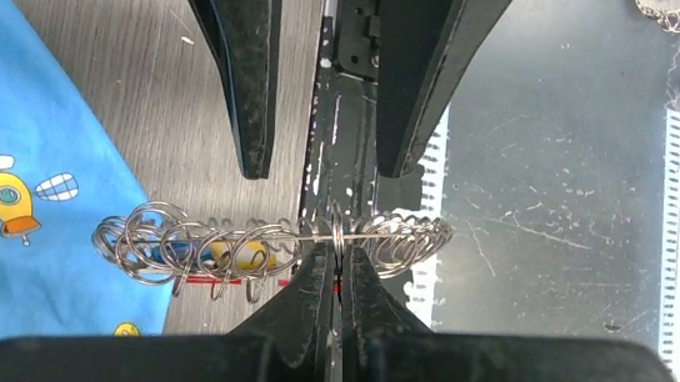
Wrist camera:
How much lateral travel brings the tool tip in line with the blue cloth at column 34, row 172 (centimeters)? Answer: left: 17.6 cm
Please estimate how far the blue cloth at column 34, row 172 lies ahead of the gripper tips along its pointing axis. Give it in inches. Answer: 4.2 in
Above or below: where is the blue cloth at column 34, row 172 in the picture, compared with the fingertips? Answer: above
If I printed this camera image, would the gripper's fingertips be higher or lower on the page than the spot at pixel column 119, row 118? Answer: lower
